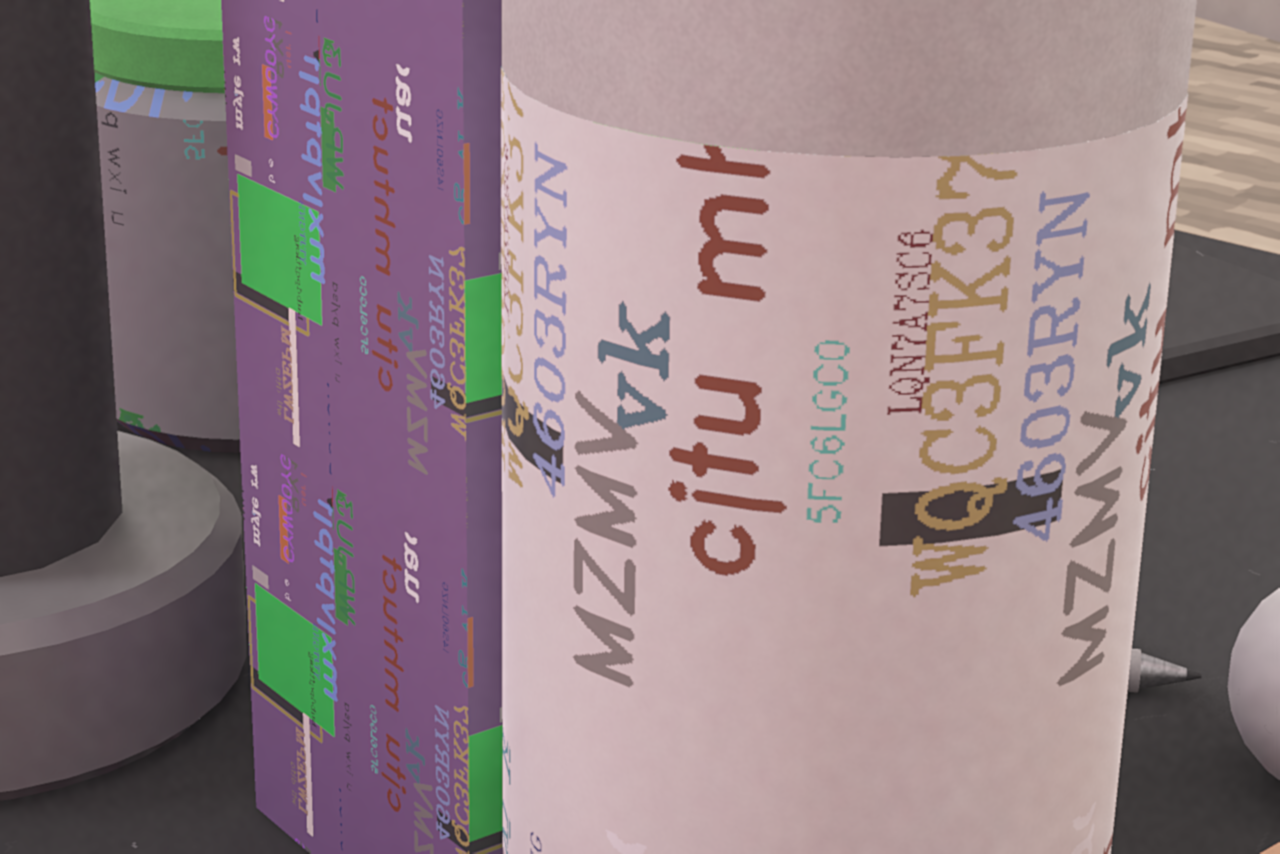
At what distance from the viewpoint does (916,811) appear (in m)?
0.310

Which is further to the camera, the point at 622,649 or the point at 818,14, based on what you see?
the point at 622,649

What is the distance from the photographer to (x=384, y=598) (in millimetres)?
387

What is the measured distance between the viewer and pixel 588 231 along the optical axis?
29.5 centimetres

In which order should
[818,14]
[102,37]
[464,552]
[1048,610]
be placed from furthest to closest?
[102,37], [464,552], [1048,610], [818,14]

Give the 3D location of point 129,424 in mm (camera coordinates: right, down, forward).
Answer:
(-125, -1, 603)

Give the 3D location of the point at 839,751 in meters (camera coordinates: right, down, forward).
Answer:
(0.025, 0.040, 0.305)

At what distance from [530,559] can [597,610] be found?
0.050 ft

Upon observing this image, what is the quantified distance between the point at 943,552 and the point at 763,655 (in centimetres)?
2.6

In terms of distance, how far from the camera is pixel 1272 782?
0.460m

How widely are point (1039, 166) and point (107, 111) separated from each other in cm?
34.0

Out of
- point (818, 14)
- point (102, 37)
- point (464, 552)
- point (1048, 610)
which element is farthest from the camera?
point (102, 37)

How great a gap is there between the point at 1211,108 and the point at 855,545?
3.462 metres

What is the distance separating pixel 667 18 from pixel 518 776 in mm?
114

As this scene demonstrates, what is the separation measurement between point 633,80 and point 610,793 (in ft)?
0.311

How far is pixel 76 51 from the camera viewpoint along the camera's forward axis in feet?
1.435

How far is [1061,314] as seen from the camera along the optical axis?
292 millimetres

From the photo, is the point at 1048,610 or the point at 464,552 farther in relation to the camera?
the point at 464,552

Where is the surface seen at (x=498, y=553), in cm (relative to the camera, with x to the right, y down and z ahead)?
(-2.1, 1.9, 36.7)

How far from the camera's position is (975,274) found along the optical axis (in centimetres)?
28.5

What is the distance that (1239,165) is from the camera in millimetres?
3328

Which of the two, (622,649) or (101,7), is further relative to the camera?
(101,7)

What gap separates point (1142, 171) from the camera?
295 mm
